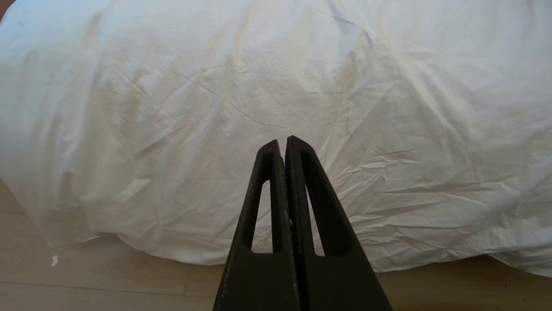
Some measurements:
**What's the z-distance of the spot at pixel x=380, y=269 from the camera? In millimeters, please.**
roughly 572 millimeters

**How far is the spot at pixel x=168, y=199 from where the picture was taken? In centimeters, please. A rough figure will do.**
roughly 50 centimeters

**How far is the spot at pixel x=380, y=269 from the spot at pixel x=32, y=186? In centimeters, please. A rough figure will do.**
roughly 59 centimeters

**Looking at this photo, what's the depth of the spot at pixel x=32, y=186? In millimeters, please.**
roughly 530 millimeters

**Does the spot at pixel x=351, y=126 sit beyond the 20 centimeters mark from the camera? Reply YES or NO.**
YES

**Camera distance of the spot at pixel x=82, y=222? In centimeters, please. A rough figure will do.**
roughly 58 centimeters

